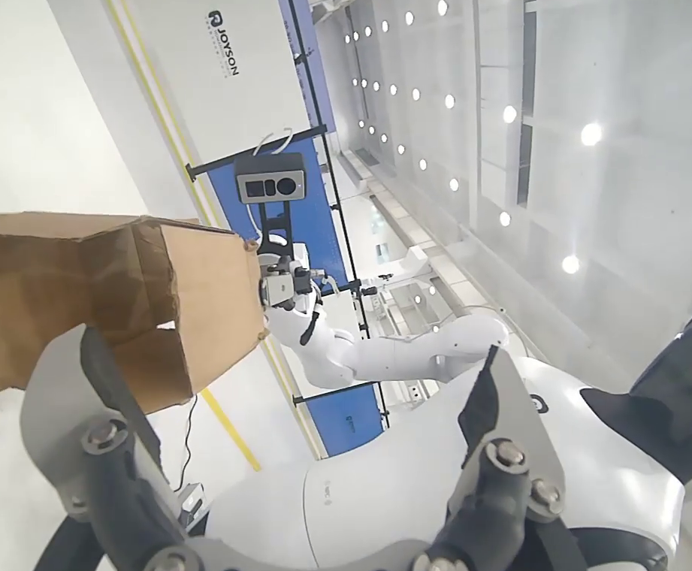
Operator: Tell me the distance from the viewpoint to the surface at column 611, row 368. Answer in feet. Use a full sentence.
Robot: The surface at column 611, row 368 is at a depth of 15.1 feet.
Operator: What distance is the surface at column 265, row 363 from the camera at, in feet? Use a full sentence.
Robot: In camera coordinates, the surface at column 265, row 363 has a depth of 12.1 feet.
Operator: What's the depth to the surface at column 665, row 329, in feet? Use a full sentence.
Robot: The distance from the camera to the surface at column 665, row 329 is 13.3 feet.
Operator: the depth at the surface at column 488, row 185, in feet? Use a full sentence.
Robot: The surface at column 488, row 185 appears at a camera distance of 20.3 feet.
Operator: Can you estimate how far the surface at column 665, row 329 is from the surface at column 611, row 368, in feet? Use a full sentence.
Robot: Measured in 3D, the distance from the surface at column 611, row 368 to the surface at column 665, row 329 is 2.6 feet.
